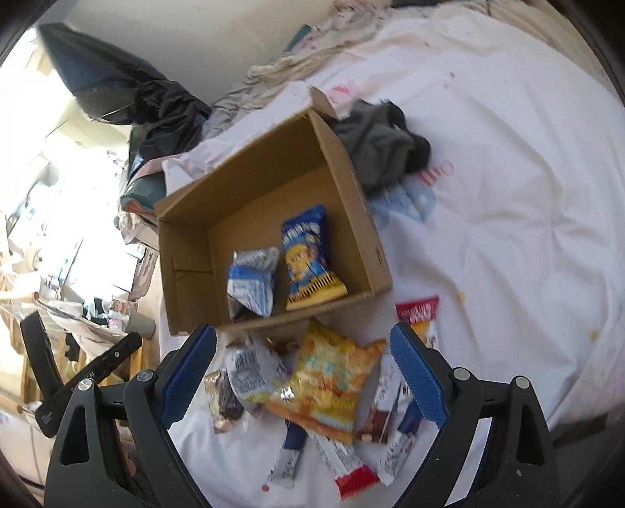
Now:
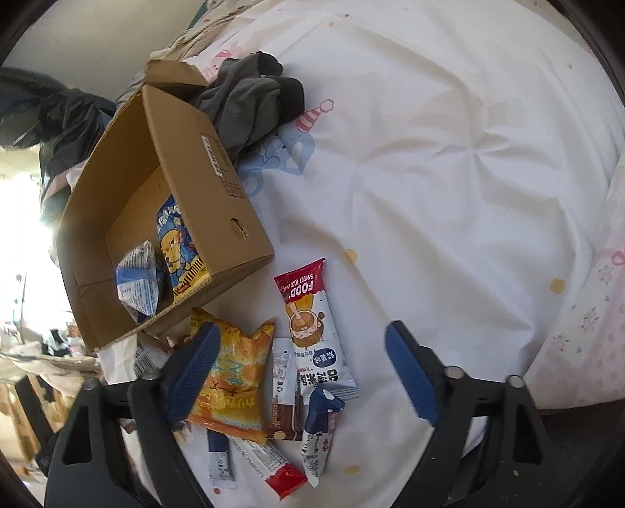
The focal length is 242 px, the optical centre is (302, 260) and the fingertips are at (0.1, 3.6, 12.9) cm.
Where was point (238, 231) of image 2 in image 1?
[378, 260]
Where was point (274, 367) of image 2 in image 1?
[381, 377]
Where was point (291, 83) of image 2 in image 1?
[421, 141]
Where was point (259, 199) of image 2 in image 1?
[383, 235]
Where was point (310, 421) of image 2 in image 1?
[406, 424]
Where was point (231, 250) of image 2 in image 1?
[374, 276]
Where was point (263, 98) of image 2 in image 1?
[398, 150]
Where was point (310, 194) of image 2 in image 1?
[431, 241]
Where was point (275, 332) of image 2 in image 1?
[385, 349]
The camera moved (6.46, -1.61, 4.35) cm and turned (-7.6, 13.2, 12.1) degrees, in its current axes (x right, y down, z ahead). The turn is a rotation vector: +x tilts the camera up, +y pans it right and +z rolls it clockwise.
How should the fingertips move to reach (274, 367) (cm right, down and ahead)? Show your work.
Same point in image 1: (381, 377)
Lens distortion: too large to triangulate
Depth by eye ≈ 17.6 cm
Right of the camera ≈ -2.2 cm
Down from the camera ≈ 8.4 cm
Offset = (right, down, depth) − fingertips = (-2.2, 8.4, 17.6) − (0.1, 3.6, 12.9) = (-2.3, 4.8, 4.7) cm
Is that point where the fingertips would close? no
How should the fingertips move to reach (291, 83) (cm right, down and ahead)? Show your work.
Same point in image 1: (421, 141)
Lens distortion: too large to triangulate
Depth by eye ≈ 19.9 cm
Right of the camera ≈ -1.2 cm
Down from the camera ≈ -18.2 cm
Offset = (right, down, depth) − fingertips = (-1.2, -18.2, 19.9) − (0.1, 3.6, 12.9) = (-1.3, -21.8, 7.0) cm
Is that point where the fingertips would close? no
